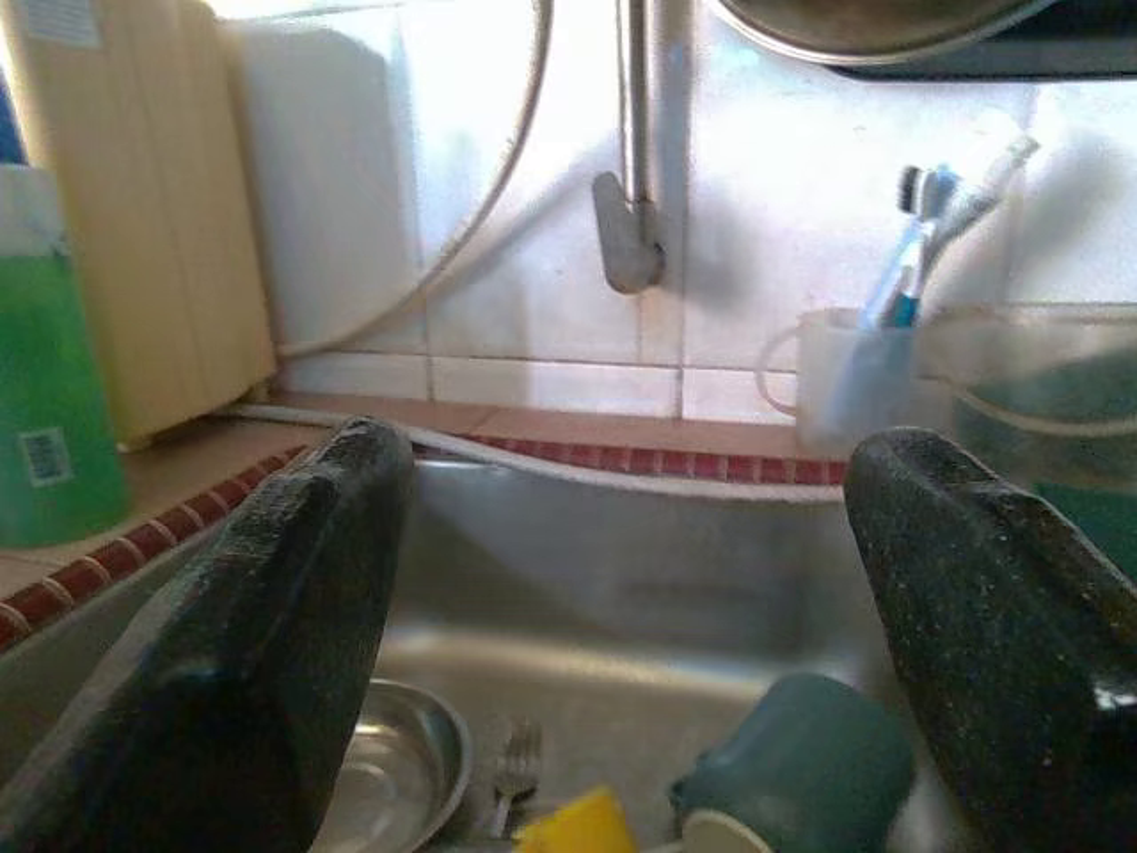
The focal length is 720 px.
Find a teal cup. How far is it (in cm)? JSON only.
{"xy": [800, 782], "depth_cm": 30.9}
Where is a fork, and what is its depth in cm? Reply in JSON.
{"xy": [514, 765], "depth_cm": 40.4}
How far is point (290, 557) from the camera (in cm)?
6.6
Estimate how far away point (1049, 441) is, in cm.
32.9
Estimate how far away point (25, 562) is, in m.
0.326
